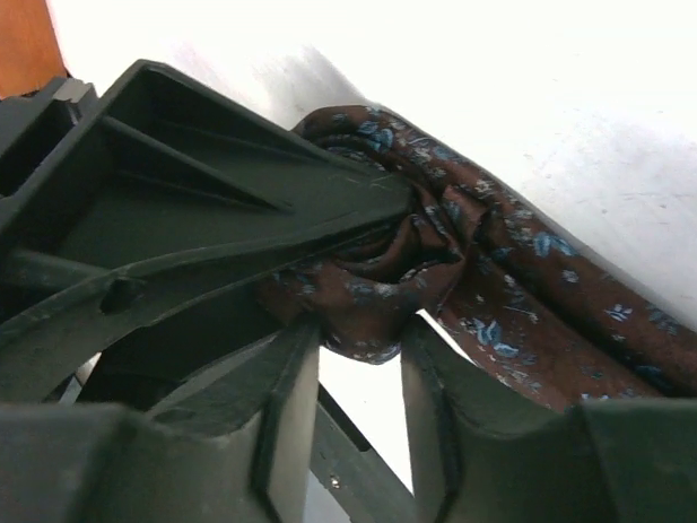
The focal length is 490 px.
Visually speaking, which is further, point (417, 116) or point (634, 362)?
point (417, 116)

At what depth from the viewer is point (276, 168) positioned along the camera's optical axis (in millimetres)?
135

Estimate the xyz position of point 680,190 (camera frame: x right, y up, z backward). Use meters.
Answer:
(0.067, 0.014, -0.095)

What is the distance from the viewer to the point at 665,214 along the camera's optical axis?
100 millimetres

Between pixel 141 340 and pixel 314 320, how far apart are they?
0.05 m

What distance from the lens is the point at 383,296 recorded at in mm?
127

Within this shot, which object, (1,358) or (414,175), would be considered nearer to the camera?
(1,358)

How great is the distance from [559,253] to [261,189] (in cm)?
7.8

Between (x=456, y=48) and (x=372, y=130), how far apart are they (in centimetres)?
3.3

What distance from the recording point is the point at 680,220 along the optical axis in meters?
0.10

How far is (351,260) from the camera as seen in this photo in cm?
13.3

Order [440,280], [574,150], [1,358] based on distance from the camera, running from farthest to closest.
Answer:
[440,280] → [574,150] → [1,358]

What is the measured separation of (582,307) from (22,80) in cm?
41.1

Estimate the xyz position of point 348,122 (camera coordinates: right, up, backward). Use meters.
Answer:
(0.000, 0.041, -0.144)

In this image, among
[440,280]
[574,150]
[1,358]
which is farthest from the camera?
[440,280]

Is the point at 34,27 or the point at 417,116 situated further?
the point at 34,27

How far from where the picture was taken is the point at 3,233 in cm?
9.5

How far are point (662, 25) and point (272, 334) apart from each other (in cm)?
12.2

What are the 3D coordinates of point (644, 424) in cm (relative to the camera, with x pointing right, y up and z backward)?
(2.0, -1.1, -3.2)

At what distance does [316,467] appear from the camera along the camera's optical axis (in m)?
0.41

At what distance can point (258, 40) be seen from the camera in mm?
176

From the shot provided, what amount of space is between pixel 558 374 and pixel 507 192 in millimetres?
50

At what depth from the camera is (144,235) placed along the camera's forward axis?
116 millimetres
